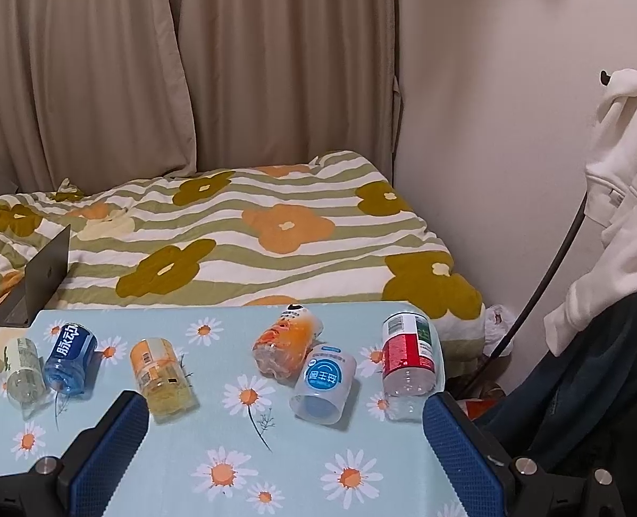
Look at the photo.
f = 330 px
Operator: how far away is point (299, 388) from the camera in this shot
Robot: approximately 321 millimetres
Operator: What's farther from the viewpoint: point (415, 97) or point (305, 241)?
Robot: point (415, 97)
Operator: Distance, point (299, 388) to point (426, 41)?
Robot: approximately 1352 millimetres
Operator: Am I right that point (332, 391) is closer to the camera than point (426, 41), or not? Return a boolean.
Robot: true
